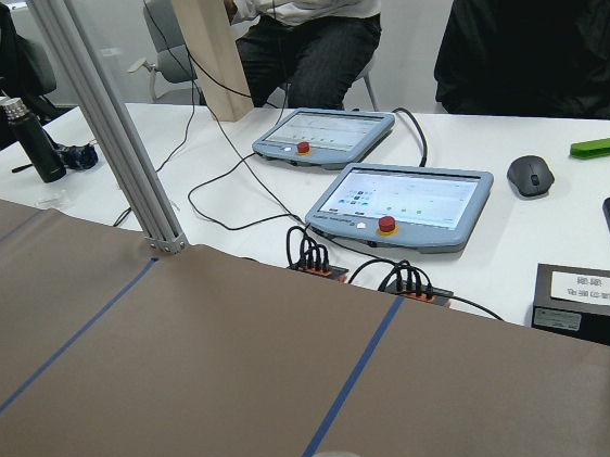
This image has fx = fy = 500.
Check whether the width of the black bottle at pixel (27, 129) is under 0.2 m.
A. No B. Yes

B.

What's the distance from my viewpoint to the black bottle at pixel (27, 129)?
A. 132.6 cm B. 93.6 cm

A.

